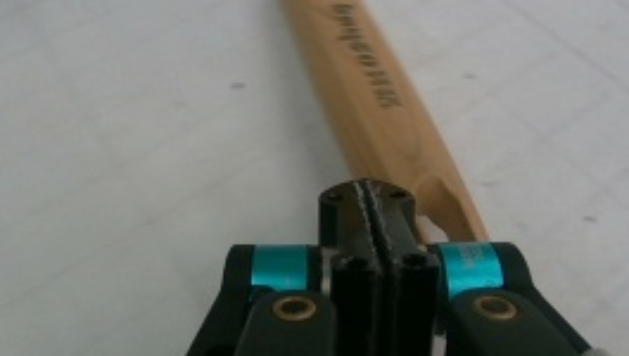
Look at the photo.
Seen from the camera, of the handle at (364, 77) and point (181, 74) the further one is point (181, 74).
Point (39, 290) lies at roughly 11.9 centimeters from the camera.
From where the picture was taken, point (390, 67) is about 13.1 centimeters away.
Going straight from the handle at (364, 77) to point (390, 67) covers 0.8 centimeters.
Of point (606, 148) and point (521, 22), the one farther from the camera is point (521, 22).
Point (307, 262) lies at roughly 8.1 centimeters from the camera.
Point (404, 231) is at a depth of 8.1 centimeters.
